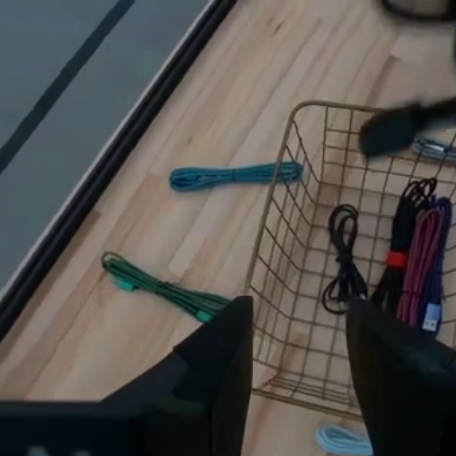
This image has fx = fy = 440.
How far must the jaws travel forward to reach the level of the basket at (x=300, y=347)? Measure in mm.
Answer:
Approx. 314 millimeters.
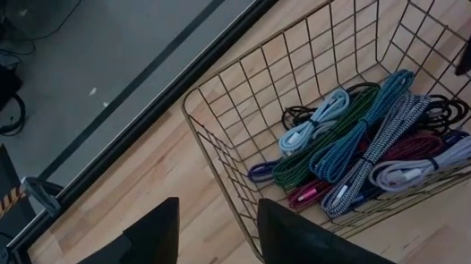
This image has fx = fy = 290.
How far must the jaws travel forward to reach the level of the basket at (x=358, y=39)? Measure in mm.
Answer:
Approx. 361 millimeters.
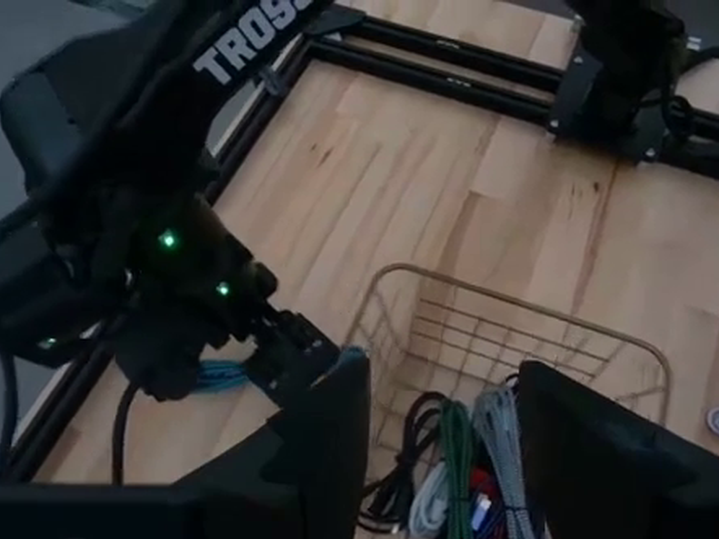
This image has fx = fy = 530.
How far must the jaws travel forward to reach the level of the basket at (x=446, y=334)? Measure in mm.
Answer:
Approx. 367 millimeters.
